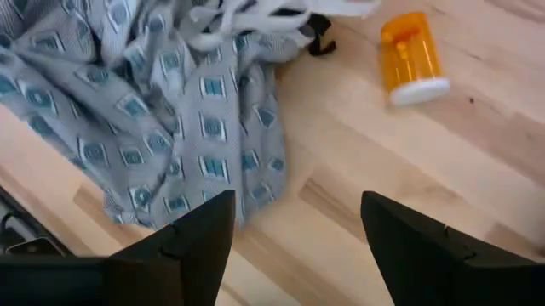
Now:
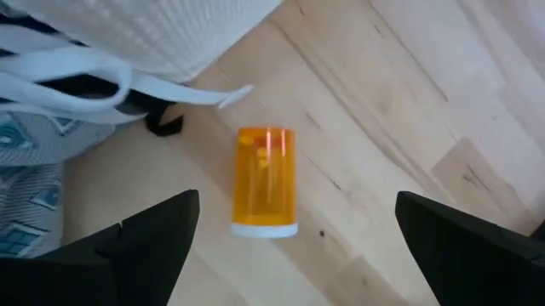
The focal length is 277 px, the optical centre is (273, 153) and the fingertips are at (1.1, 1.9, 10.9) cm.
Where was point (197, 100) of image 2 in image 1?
[349, 13]
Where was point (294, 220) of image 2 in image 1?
[444, 78]
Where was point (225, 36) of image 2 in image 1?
out of view
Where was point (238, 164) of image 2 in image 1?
[384, 59]
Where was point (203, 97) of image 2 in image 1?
[352, 9]
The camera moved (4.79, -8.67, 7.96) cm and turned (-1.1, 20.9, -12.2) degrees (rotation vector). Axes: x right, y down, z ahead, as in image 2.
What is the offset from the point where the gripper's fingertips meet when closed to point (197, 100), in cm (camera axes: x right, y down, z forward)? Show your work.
Match in image 1: (349, 13)
Lens distortion: small
Without the rotation = (349, 13) rotated by (1.1, -20.9, 12.2) degrees = (274, 21)
Parallax in y = 21 - 100 = -79 px
Pixels from centre = 21 - 153 = -132 px
Depth = (focal length · move down - pixels from centre · move ahead) / parallax = (277 · (-8.67) - (-132) · 7.96) / (-79) = (-2401.59 - (-1050.72)) / (-79) = -1350.87 / (-79) = 17.1 cm
Right of the camera = (x - centre x) · depth / focal length = (197 - 273) · 17.1 / 277 = -4.7 cm
Down from the camera = (y - centre y) · depth / focal length = (100 - 153) · 17.1 / 277 = -3.3 cm
From the fingertips = (right, down, depth) - fingertips = (-4.7, -3.3, 17.1) - (1.1, 1.9, 10.9) = (-5.8, -5.2, 6.2) cm
Is that point where the fingertips would close? no
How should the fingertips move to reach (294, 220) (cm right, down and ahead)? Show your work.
Match in image 1: (444, 78)
Lens distortion: small
Without the rotation = (444, 78) rotated by (1.1, -20.9, 12.2) degrees = (337, 106)
Parallax in y = 106 - 220 = -114 px
Pixels from centre = 106 - 153 = -47 px
Depth = (focal length · move down - pixels from centre · move ahead) / parallax = (277 · (-8.67) - (-47) · 7.96) / (-114) = (-2401.59 - (-374.12)) / (-114) = -2027.47 / (-114) = 17.8 cm
Right of the camera = (x - centre x) · depth / focal length = (294 - 273) · 17.8 / 277 = 1.3 cm
Down from the camera = (y - centre y) · depth / focal length = (220 - 153) · 17.8 / 277 = 4.3 cm
From the fingertips = (right, down, depth) - fingertips = (1.3, 4.3, 17.8) - (1.1, 1.9, 10.9) = (0.2, 2.4, 6.9) cm
Is that point where the fingertips would close? no
